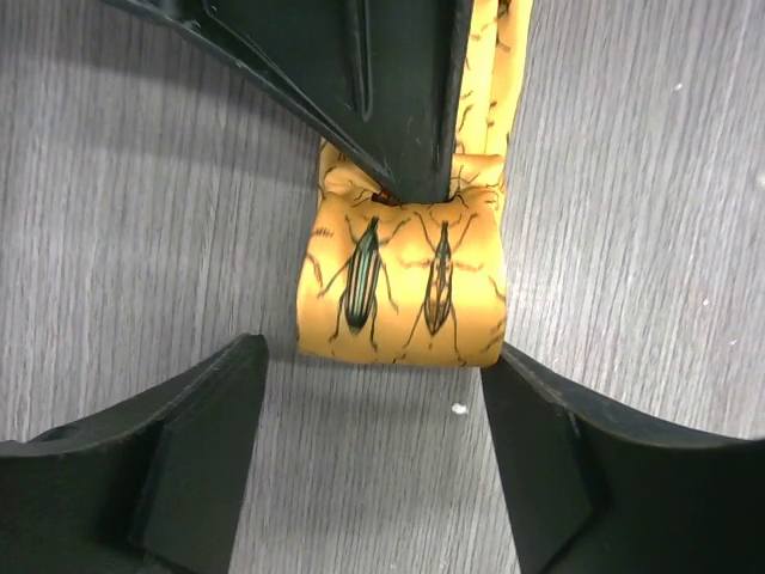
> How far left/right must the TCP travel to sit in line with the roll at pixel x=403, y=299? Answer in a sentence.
It comes to 0.8 cm to the right.
